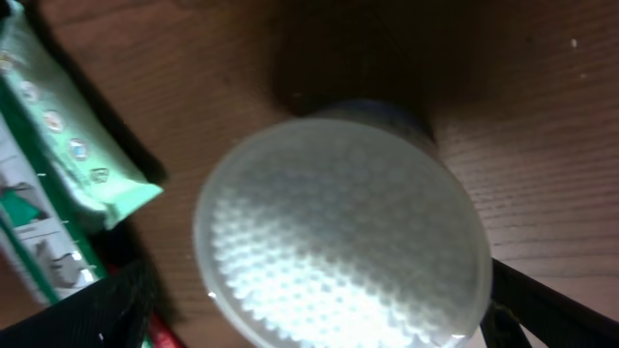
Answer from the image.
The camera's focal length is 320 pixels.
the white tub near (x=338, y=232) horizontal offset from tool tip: right by 0.008 m
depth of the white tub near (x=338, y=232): 0.077 m
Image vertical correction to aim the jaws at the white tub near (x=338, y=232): up
